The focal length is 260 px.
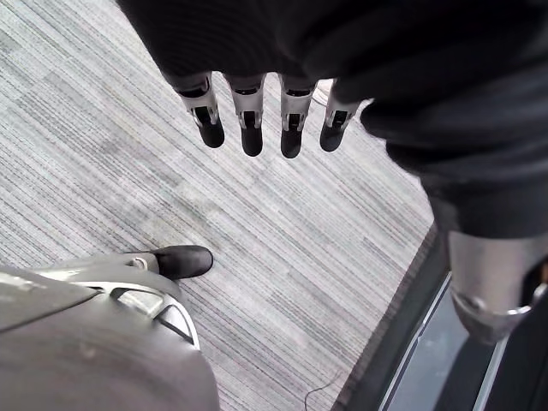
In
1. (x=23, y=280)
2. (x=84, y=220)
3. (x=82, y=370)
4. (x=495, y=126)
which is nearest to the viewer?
(x=495, y=126)

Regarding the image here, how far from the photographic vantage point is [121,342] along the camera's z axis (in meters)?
0.139

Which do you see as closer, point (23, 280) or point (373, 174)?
point (23, 280)

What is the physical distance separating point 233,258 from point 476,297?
527 mm

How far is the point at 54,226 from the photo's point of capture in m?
0.506

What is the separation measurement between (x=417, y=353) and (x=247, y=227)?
0.427 meters

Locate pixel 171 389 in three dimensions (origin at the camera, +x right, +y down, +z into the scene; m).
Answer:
(-0.057, 0.091, 0.135)

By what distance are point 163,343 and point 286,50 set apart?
178mm

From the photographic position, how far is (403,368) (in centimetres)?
50.0

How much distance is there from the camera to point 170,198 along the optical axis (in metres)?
0.563

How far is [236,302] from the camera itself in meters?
0.566

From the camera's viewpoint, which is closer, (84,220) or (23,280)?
(23,280)

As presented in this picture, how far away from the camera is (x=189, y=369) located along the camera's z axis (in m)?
0.171

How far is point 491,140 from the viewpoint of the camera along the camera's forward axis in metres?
0.054

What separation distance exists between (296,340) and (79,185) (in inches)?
21.96

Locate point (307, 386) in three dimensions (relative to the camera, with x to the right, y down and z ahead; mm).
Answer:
(56, 377, 569)

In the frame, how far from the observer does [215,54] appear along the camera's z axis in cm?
7.8

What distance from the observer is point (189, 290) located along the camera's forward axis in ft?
1.798

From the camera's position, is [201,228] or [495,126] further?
[201,228]

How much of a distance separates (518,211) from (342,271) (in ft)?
1.945

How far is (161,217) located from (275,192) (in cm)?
25.6

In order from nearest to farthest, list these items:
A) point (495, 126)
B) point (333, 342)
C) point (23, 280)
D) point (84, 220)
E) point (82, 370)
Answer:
1. point (495, 126)
2. point (82, 370)
3. point (23, 280)
4. point (84, 220)
5. point (333, 342)

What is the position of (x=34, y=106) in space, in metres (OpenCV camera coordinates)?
(-0.497, -0.214, 0.520)
